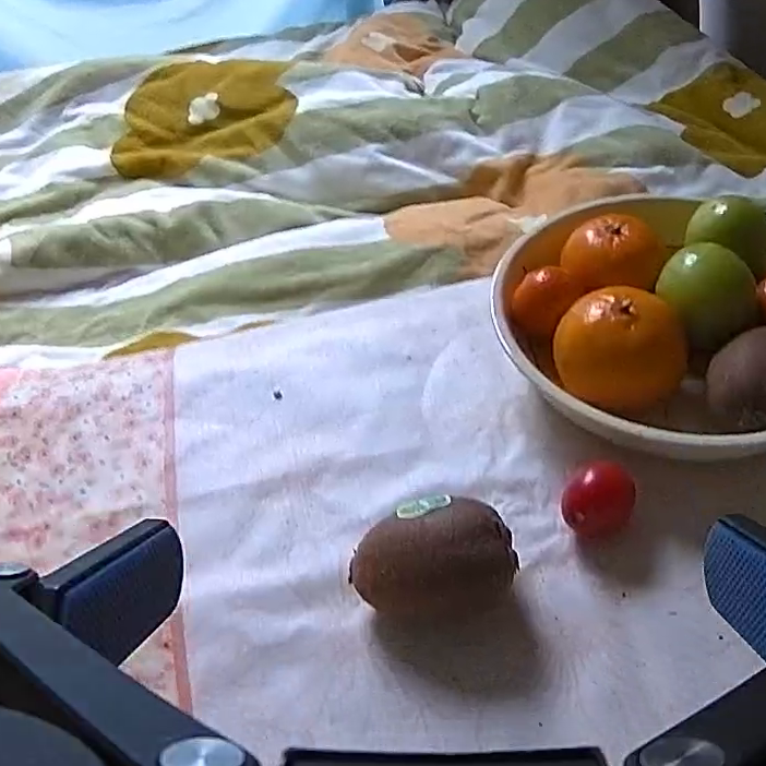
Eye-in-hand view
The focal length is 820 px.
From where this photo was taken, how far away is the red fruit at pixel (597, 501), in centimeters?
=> ~32 centimeters.
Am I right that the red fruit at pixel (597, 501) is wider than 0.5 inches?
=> Yep.
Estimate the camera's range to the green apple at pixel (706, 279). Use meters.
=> ~0.38 meters.
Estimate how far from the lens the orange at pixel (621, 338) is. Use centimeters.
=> ~35 centimeters.
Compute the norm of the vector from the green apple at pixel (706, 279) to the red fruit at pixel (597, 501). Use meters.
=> ~0.13 meters.
